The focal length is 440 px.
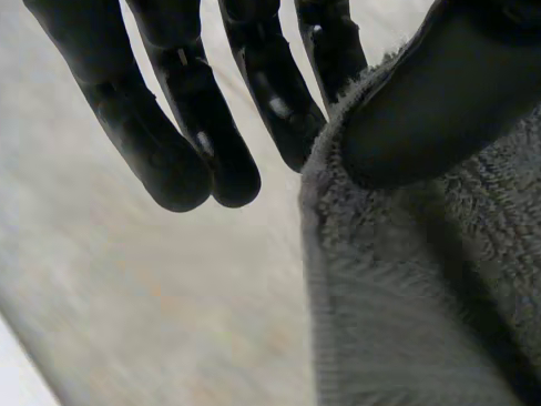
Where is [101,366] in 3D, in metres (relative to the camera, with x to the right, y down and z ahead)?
(-0.267, 0.260, 0.703)

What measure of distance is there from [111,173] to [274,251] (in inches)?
12.87

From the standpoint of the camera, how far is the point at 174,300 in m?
0.71

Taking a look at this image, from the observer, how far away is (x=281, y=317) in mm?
683

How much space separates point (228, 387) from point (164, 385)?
0.10 meters

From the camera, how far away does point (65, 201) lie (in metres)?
0.79

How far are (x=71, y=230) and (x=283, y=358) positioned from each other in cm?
42.5

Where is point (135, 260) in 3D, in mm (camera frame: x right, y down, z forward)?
(-224, 96, 744)

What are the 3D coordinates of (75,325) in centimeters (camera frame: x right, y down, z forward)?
(-31.6, 20.0, 72.8)

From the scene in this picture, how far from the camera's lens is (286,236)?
71.8cm

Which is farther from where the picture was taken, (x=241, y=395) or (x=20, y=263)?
(x=20, y=263)

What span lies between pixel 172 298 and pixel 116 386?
0.16 meters

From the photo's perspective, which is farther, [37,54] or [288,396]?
[37,54]

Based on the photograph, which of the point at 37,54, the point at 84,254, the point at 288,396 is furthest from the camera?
the point at 37,54

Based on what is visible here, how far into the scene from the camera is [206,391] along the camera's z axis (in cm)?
66.9

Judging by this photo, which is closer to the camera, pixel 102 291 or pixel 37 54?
pixel 102 291

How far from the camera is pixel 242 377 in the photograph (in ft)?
2.19

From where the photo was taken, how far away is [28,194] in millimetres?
807

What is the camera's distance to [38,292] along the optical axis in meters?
0.75

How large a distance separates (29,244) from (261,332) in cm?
43.3

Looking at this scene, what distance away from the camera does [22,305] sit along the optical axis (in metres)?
0.75

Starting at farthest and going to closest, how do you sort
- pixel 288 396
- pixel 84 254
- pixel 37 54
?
pixel 37 54
pixel 84 254
pixel 288 396

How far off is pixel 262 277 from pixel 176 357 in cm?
18.2
